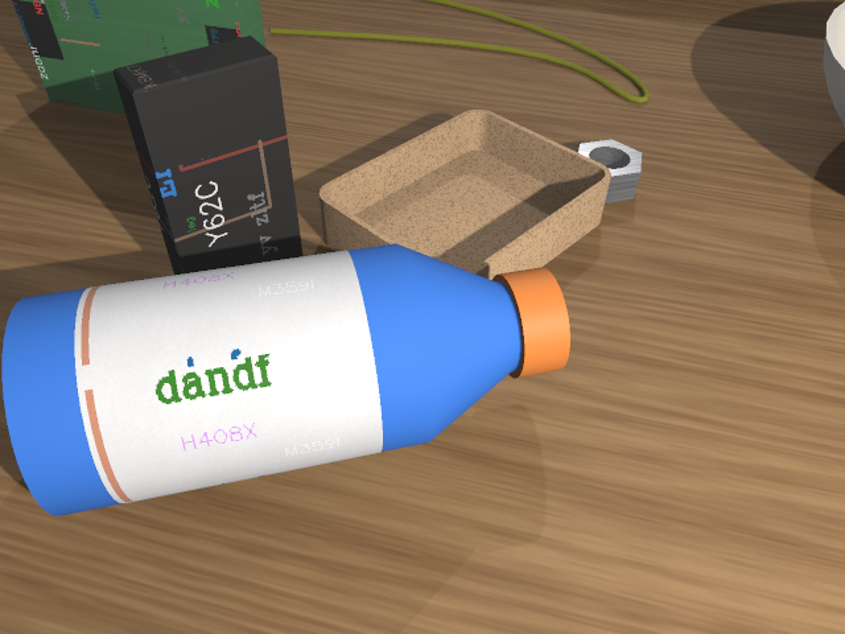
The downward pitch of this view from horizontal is 45 degrees.
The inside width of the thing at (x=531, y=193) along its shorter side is 0.07m.
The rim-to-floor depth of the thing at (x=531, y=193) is 0.02m.
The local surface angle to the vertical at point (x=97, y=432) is 30 degrees.
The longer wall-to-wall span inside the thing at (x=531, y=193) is 0.09m.
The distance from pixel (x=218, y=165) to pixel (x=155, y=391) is 0.08m.
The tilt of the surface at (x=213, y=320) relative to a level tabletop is 14 degrees.
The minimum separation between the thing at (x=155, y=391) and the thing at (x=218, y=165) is 0.03m.
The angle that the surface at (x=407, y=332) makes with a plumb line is 52 degrees.
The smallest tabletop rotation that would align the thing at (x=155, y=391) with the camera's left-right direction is 14 degrees.
